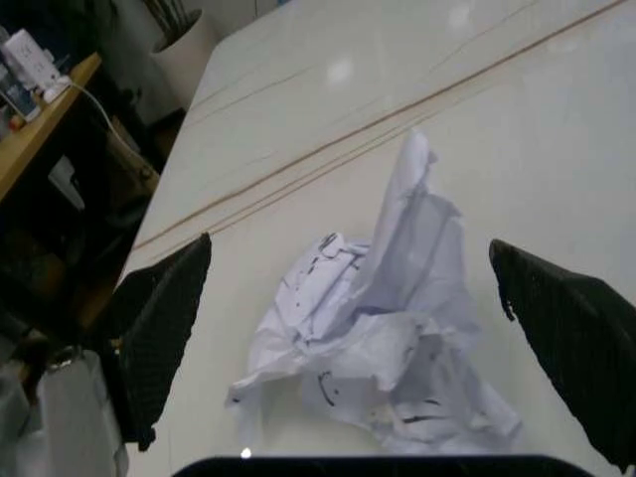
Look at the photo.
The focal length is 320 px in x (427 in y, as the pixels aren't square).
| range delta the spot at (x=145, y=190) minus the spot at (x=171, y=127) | -67.7 cm |
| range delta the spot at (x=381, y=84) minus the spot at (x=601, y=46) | 8.5 cm |
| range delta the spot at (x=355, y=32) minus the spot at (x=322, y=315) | 21.4 cm |
